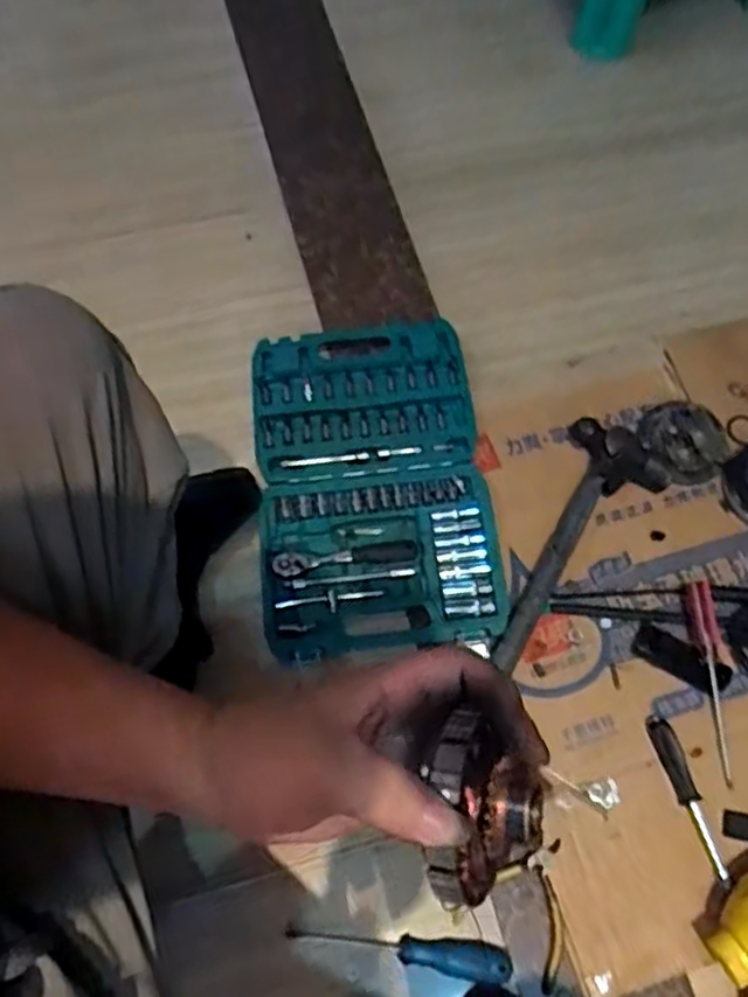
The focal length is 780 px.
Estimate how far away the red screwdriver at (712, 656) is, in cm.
78.8
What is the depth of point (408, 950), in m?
0.678
